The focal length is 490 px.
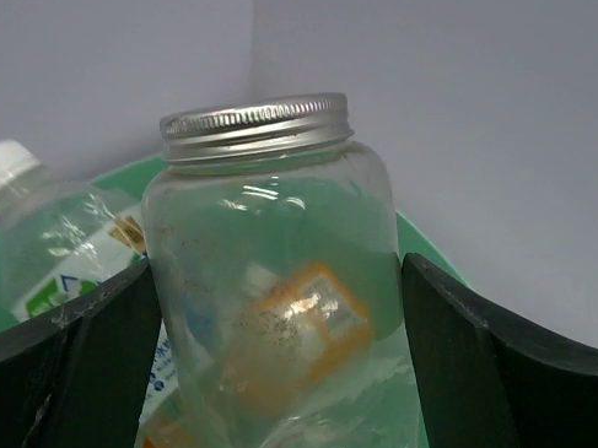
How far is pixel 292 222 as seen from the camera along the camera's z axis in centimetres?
11.3

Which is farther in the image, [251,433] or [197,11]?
[197,11]

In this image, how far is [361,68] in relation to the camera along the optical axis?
1.681ft

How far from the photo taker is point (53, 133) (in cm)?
51.5

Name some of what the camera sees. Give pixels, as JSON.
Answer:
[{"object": "clear bottle", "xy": [262, 225]}]

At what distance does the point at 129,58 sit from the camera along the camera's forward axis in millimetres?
519

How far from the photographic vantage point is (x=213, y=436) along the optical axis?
0.137 meters

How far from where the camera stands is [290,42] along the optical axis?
57.5 cm

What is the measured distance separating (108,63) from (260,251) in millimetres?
470

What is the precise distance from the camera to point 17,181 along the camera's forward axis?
202 millimetres

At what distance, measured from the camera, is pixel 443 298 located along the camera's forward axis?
10.6cm

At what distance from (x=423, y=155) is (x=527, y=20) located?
177 mm

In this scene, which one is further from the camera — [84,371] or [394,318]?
[394,318]

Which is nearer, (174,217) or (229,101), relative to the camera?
(174,217)

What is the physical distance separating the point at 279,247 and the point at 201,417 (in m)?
0.059

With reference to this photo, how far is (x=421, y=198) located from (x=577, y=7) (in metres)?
0.253

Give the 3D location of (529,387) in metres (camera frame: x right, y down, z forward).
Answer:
(0.031, 0.022, 0.066)

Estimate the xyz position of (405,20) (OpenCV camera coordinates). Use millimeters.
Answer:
(99, -189, 441)
